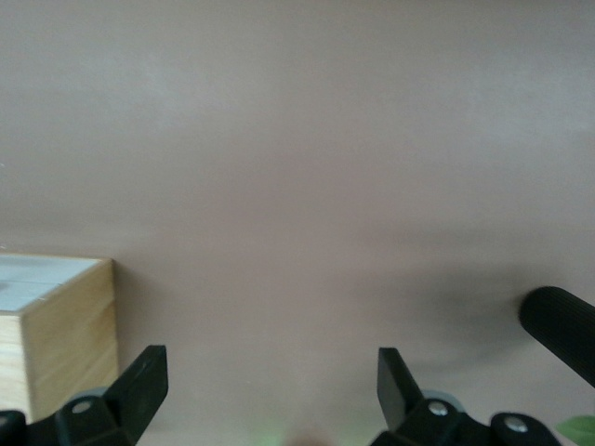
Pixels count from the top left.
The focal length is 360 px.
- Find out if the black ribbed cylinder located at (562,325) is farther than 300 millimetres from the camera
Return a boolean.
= true
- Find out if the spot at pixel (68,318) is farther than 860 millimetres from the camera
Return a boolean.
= false
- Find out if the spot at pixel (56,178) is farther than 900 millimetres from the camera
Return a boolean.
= false
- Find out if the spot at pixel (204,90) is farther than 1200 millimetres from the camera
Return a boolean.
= false
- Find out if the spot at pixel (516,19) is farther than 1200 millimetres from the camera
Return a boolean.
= false
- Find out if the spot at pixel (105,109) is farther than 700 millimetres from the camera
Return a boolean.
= false
